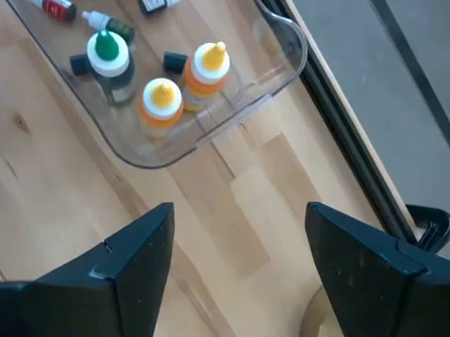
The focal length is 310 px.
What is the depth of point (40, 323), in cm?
3.7
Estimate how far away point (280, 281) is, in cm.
33.8
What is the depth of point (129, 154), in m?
0.302
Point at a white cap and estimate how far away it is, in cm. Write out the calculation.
Location: (97, 19)
Opposite edges: (82, 15), (107, 24)
Size in the image = sqrt((107 - 82)^2 + (24 - 15)^2) = 27 px
Physical size: about 2.5 cm
Distance from the camera = focal length * physical size / size in the image = 310 * 2.5 / 27 = 28.7 cm
